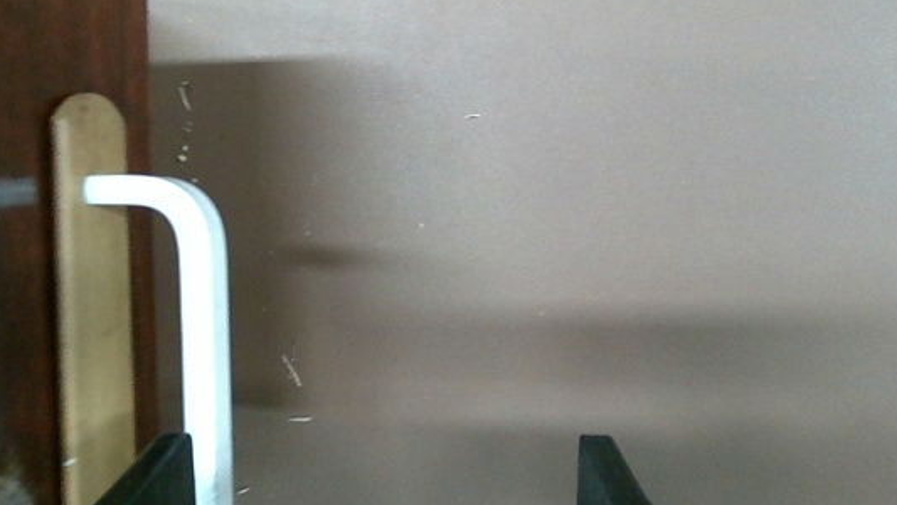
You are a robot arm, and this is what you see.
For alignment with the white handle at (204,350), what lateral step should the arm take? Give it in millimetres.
left: 45
